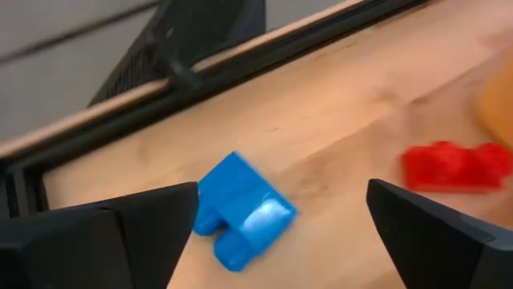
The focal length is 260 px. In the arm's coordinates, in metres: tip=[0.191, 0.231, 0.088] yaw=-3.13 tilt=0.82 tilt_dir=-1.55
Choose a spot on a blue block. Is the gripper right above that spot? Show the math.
Blue block: at (240, 210)
Spot straight below the gripper: (275, 221)
Offset right in the image: about -0.023 m
Offset up in the image: about 0.006 m
Image right, in the arm's axes = (cos(yaw), sin(yaw)) = (cos(-3.13), sin(-3.13)) = (-1.000, -0.012)
Image up, in the arm's axes = (-sin(yaw), cos(yaw)) = (0.012, -1.000)
Move = offset right * image right + offset up * image up = -0.023 * (-1.000, -0.012) + 0.006 * (0.012, -1.000) = (0.023, -0.006) m
Target = tip + move = (0.191, 0.231) + (0.023, -0.006) = (0.214, 0.225) m
Distance to move = sqrt(0.023^2 + (-0.006)^2) = 0.024 m
Lined up (within 0.02 m)? 0.024 >= 0.02, so no
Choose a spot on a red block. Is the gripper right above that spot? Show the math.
Red block: at (453, 167)
Spot straight below the gripper: (275, 221)
Offset right in the image: about 0.124 m
Offset up in the image: about 0.036 m
Image right, in the arm's axes = (cos(yaw), sin(yaw)) = (cos(-3.13), sin(-3.13)) = (-1.000, -0.012)
Image up, in the arm's axes = (-sin(yaw), cos(yaw)) = (0.012, -1.000)
Move = offset right * image right + offset up * image up = 0.124 * (-1.000, -0.012) + 0.036 * (0.012, -1.000) = (-0.124, -0.037) m
Target = tip + move = (0.191, 0.231) + (-0.124, -0.037) = (0.067, 0.194) m
Distance to move = sqrt((-0.124)^2 + (-0.037)^2) = 0.129 m
Lined up (within 0.02 m)? 0.129 >= 0.02, so no
